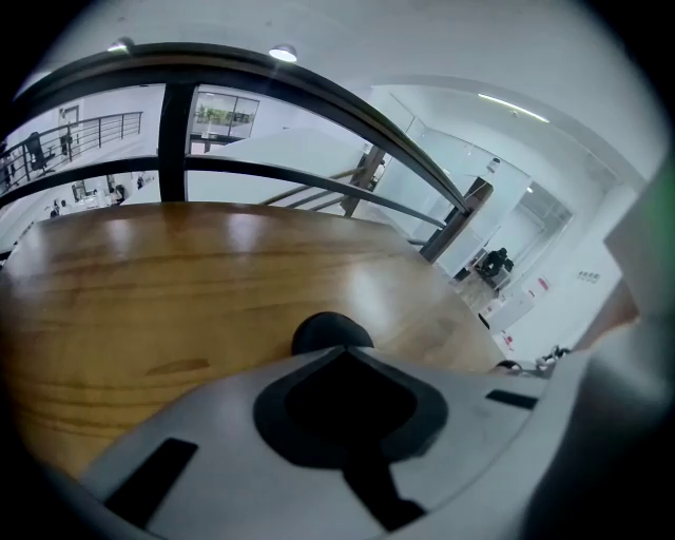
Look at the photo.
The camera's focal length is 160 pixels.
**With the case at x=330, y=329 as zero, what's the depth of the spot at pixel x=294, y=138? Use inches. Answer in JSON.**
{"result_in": 49.3}

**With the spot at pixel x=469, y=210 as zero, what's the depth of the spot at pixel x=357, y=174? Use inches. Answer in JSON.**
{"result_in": 42.4}

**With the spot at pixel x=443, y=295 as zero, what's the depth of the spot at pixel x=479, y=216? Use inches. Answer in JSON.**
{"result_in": 84.2}

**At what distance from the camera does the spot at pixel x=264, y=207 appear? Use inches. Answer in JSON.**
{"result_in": 11.5}

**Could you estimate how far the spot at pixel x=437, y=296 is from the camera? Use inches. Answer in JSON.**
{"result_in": 12.9}

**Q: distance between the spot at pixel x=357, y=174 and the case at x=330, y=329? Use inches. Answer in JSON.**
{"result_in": 97.4}

